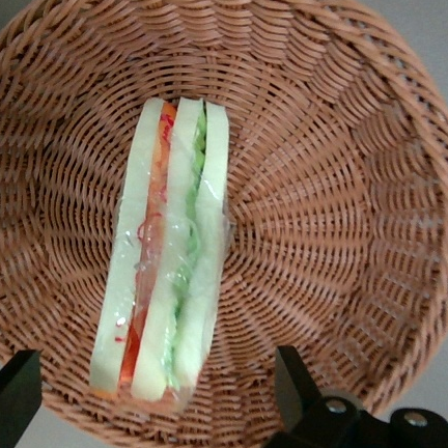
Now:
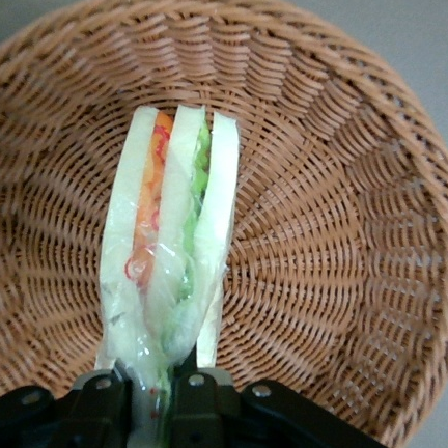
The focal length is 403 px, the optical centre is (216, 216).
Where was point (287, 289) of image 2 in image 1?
[292, 250]
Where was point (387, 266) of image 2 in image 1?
[390, 227]
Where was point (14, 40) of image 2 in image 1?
[25, 13]
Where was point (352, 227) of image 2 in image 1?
[357, 190]
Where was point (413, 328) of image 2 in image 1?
[412, 288]
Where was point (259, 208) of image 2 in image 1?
[264, 171]
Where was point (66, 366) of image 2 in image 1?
[89, 319]
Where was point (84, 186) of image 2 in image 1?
[99, 151]
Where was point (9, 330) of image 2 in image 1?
[37, 285]
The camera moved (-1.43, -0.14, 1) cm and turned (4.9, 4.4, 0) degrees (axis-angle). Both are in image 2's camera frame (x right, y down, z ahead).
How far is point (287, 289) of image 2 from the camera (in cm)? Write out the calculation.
Match in image 1: (292, 250)
Lens distortion: small
With the camera's turn undone = (292, 250) rotated by (-4.9, -4.4, 0) degrees = (261, 284)
Disparity in x = 261 − 287 = -26 px
Pixels from centre = 261 − 216 = 45 px
Depth = (focal length × move right − pixels from centre × move ahead) ÷ disparity = (403 × (-1.43) − 45 × 1) ÷ (-26) = (-576.29 − 45) ÷ (-26) = -621.29 ÷ (-26) = 23.9 cm
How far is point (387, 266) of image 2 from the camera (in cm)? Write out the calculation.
Match in image 1: (390, 227)
Lens distortion: small
With the camera's turn undone = (390, 227) rotated by (-4.9, -4.4, 0) degrees = (355, 261)
Disparity in x = 355 − 387 = -32 px
Pixels from centre = 355 − 216 = 139 px
Depth = (focal length × move right − pixels from centre × move ahead) ÷ disparity = (403 × (-1.43) − 139 × 1) ÷ (-32) = (-576.29 − 139) ÷ (-32) = -715.29 ÷ (-32) = 22.4 cm
